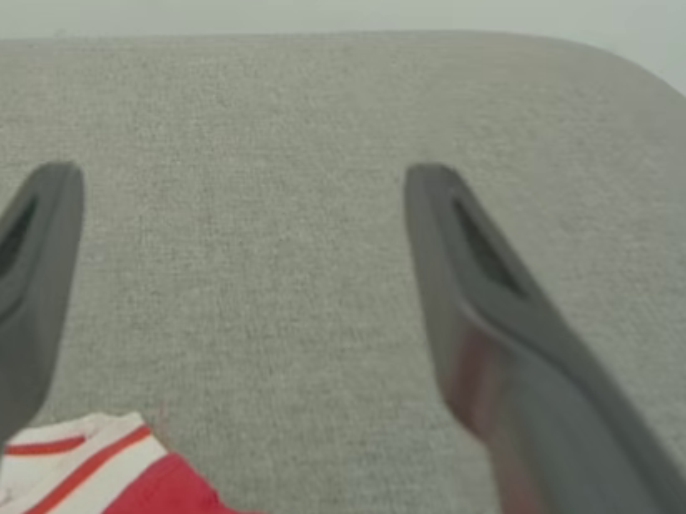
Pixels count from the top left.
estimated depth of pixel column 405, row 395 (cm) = 24.9
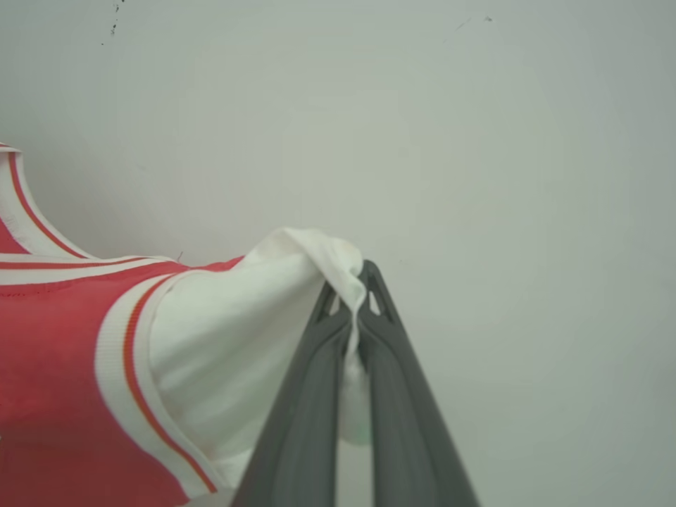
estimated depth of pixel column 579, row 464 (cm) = 35.0
